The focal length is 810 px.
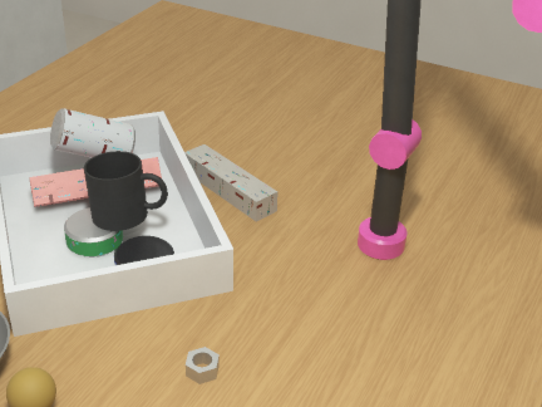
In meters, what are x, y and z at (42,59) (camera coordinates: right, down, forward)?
(-0.785, -0.492, 2.756)

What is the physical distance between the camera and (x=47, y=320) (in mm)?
1051

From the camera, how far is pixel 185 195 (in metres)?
1.279

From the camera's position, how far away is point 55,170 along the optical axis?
1.365m

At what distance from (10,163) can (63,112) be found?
166 millimetres

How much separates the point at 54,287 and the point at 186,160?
1.094 feet

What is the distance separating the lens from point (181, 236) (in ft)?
4.025

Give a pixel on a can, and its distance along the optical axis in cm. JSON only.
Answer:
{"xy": [89, 236], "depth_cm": 116.3}

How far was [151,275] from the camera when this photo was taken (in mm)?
1068

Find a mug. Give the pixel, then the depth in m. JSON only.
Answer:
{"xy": [122, 194], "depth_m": 1.138}

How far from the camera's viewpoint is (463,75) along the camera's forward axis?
1.713 meters

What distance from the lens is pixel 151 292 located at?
3.557 ft

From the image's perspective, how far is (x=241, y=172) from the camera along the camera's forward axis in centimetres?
131.1

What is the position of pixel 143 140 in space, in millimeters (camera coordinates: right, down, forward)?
(-222, -110, 1400)

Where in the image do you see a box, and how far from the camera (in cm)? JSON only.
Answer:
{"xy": [232, 182], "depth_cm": 128.6}
